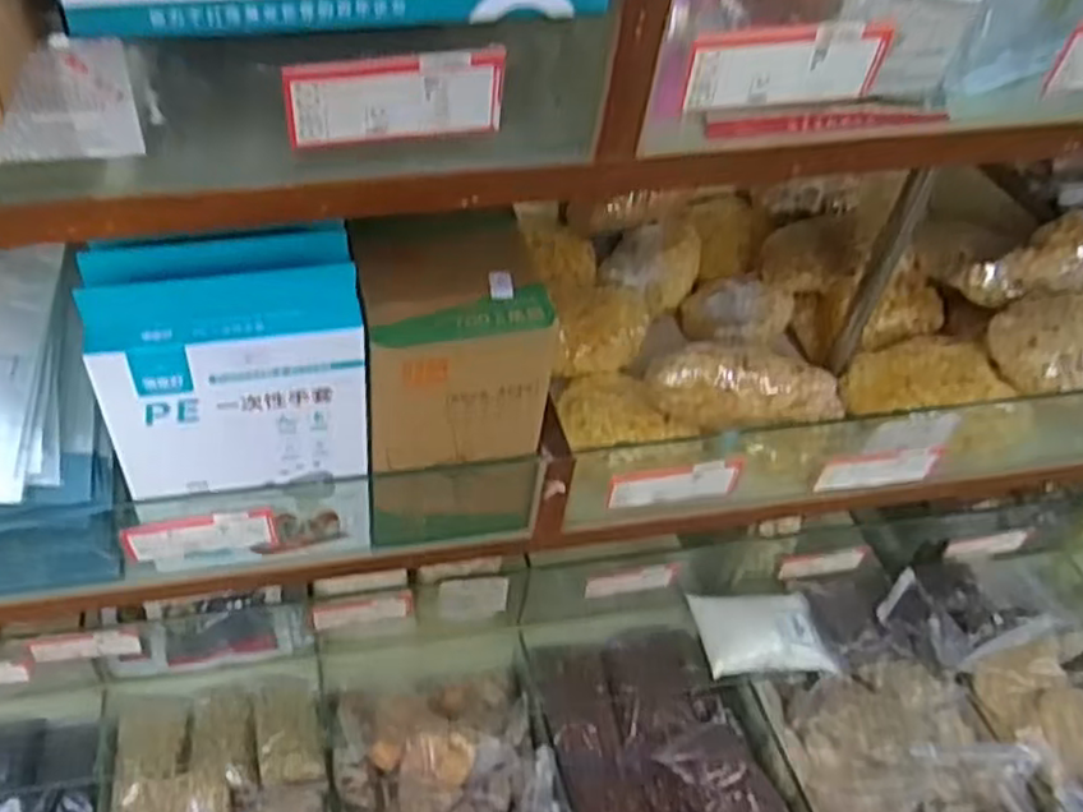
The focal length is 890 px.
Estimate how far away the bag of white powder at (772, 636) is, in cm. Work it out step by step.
Edges: (687, 596), (839, 670)
Physical size ≈ 16.0 cm
Apparent size = √((839 − 687)² + (670 − 596)²) = 169 px
Depth = focal length × physical size ÷ apparent size = 890 × 16.0 ÷ 169 = 84.3 cm
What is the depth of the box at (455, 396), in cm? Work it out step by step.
Edges: (452, 212), (477, 529)
Physical size ≈ 20.5 cm
Apparent size = √((477 − 452)² + (529 − 212)²) = 318 px
Depth = focal length × physical size ÷ apparent size = 890 × 20.5 ÷ 318 = 57.4 cm
